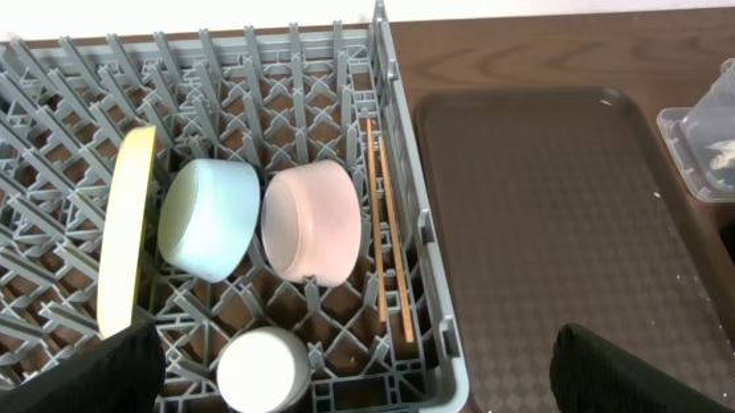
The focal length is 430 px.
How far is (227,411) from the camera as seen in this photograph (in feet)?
1.256

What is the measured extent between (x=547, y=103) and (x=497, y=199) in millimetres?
172

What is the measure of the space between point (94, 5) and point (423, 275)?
0.564m

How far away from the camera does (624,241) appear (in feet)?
1.612

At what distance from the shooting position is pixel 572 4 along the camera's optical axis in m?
0.659

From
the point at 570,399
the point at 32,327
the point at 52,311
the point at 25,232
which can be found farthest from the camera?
the point at 25,232

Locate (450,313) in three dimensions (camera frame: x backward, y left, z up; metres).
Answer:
(-0.344, -0.065, -0.084)

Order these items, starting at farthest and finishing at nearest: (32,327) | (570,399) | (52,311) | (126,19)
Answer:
(126,19) → (32,327) → (52,311) → (570,399)

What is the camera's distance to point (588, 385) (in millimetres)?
84

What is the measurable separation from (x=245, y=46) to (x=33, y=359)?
1.402 ft

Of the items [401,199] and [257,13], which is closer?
[401,199]

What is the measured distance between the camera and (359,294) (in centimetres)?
43.3

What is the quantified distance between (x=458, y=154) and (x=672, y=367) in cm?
30.6

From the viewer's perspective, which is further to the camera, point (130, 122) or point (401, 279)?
point (130, 122)

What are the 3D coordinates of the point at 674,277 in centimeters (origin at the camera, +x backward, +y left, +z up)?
(-47.4, -33.1, -7.6)

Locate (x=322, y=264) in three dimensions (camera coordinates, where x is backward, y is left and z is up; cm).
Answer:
(-35.8, 3.8, -4.8)

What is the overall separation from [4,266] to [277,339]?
1.085 feet

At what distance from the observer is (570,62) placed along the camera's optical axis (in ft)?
2.048

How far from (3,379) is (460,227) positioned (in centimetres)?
46.3

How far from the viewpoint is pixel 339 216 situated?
354 millimetres

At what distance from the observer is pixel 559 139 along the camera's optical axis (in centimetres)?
55.3

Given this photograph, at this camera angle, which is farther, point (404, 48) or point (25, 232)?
point (404, 48)

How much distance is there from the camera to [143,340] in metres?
0.097
